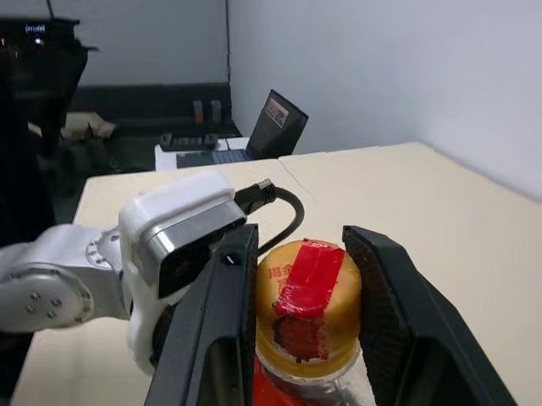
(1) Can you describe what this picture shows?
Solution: A black two-jawed gripper holds a bottle-like object with a gold top and red tape over a pale table, with a white and grey robot arm beside it and an open laptop in the background.
(2) Estimate how far from the lens the spot at <83, 302> is.
Solution: It's about 20.7cm away.
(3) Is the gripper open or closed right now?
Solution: Partly closed, around an object
(4) Is the spot at <31, 253> further back in the scene than the spot at <269, 289>? Answer yes or no.
Solution: yes
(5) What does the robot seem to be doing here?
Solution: Gripping a bottle-like object by its top
